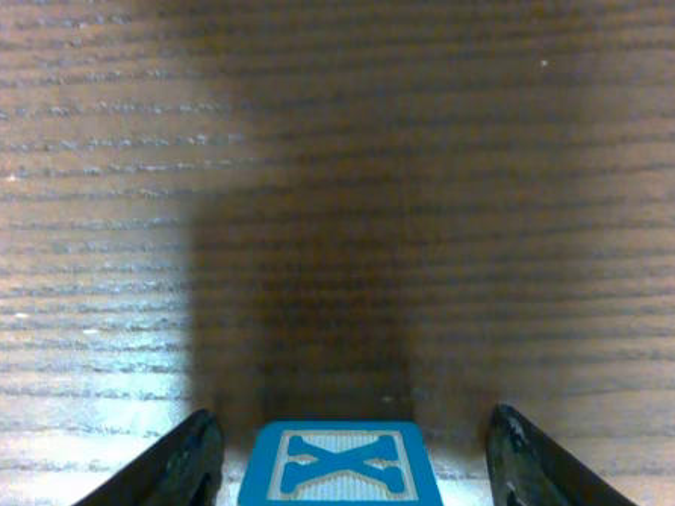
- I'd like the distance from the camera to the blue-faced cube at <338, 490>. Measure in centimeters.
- Approx. 7.4 cm
